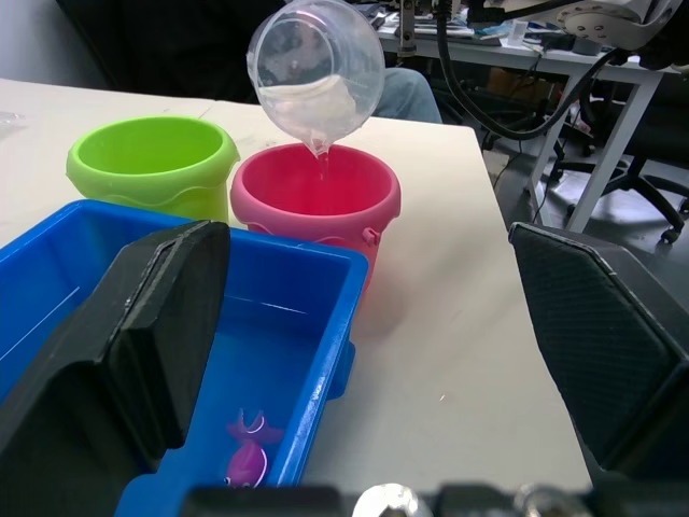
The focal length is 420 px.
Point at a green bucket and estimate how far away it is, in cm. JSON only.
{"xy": [178, 172], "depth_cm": 27.1}
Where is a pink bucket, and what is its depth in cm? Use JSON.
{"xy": [319, 207], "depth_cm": 33.4}
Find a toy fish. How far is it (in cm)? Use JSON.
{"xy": [248, 467], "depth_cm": 19.5}
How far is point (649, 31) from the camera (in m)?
0.280
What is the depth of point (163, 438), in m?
0.067
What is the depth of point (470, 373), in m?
0.273
